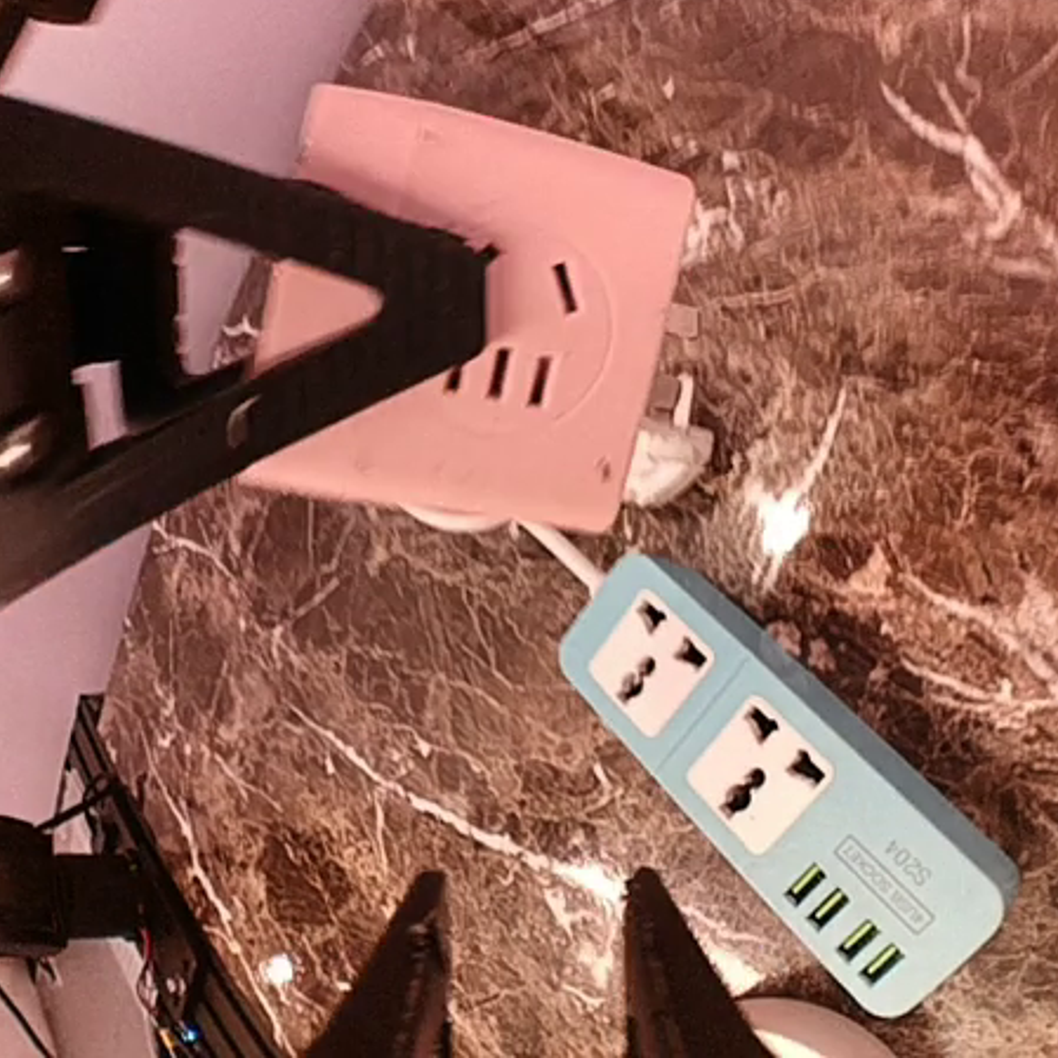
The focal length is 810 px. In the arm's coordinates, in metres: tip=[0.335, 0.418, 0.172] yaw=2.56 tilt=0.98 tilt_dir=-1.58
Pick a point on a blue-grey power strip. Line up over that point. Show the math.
Blue-grey power strip: pixel (882, 880)
Spot straight below the gripper: (850, 816)
Gap right in the picture ≈ 0.009 m
Gap up in the picture ≈ -0.018 m
Picture right, in the arm's axes = (cos(yaw), sin(yaw)) = (cos(2.56), sin(2.56)) = (-0.836, 0.549)
Picture up, in the arm's axes = (-sin(yaw), cos(yaw)) = (-0.549, -0.836)
Move = gap right · picture right + gap up · picture up = 0.009 · (-0.836, 0.549) + (-0.018) · (-0.549, -0.836) = (0.002, 0.020) m
Goal = tip + move = (0.335, 0.418) + (0.002, 0.020) = (0.337, 0.438) m
Length of the move = √(0.002² + 0.020²) = 0.02010 m
Lined up to begin with (within 0.02 m)? 0.02010 ≥ 0.02, so no
